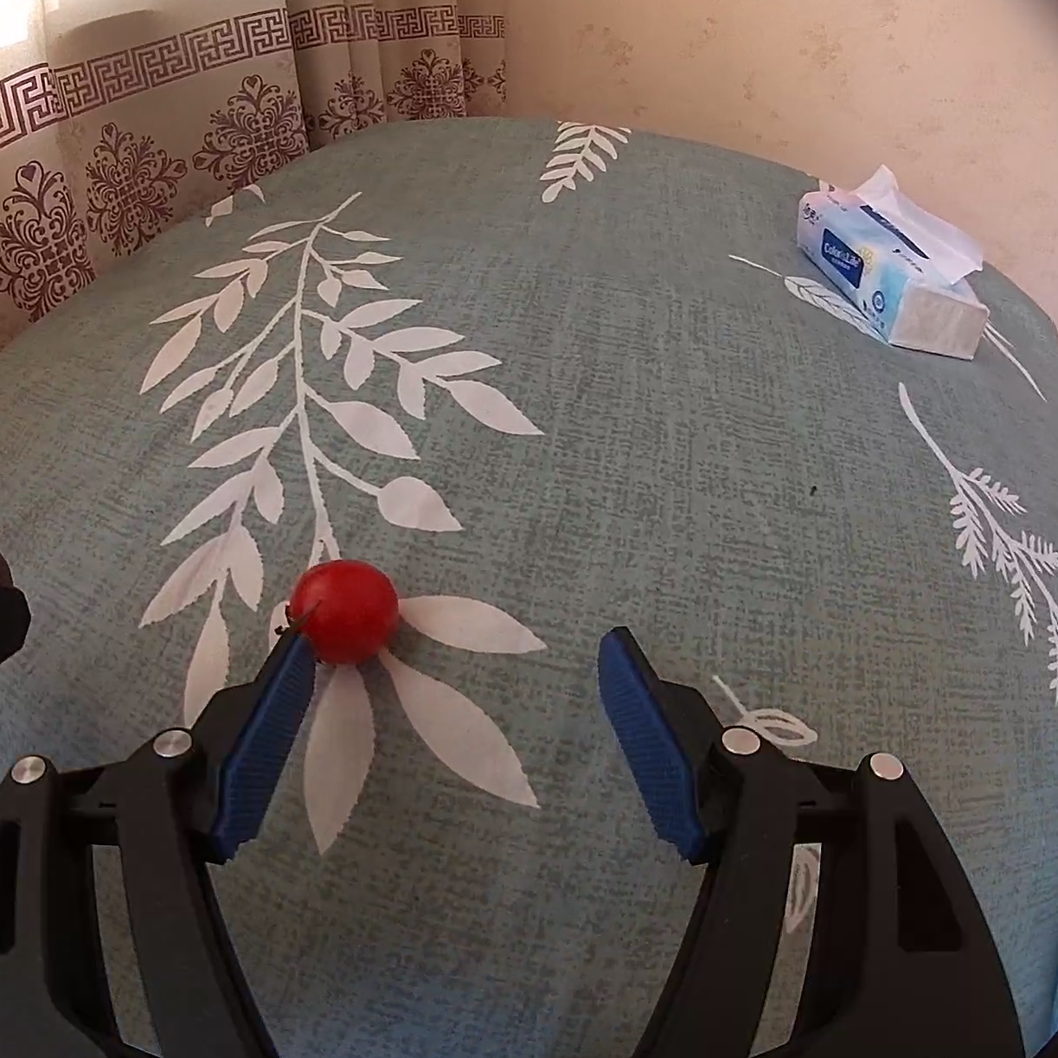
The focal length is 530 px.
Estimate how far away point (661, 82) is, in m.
0.712
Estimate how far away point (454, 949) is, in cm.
8.7
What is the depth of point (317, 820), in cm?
10.9
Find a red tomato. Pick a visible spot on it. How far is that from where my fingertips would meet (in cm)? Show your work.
Where the fingertips would meet: at (455, 650), depth: about 12.9 cm
Red tomato: at (344, 601), depth: about 12.3 cm
Forward = object depth - fingertip depth = 12.3 - 12.9 = -0.6 cm
Right of the fingertips: about -2.6 cm
Down from the fingertips: about -1.3 cm
Straight-line distance = sqrt(forward^2 + right^2 + down^2) = sqrt((-0.6)^2 + (-2.6)^2 + (-1.3)^2) = 3.0 cm
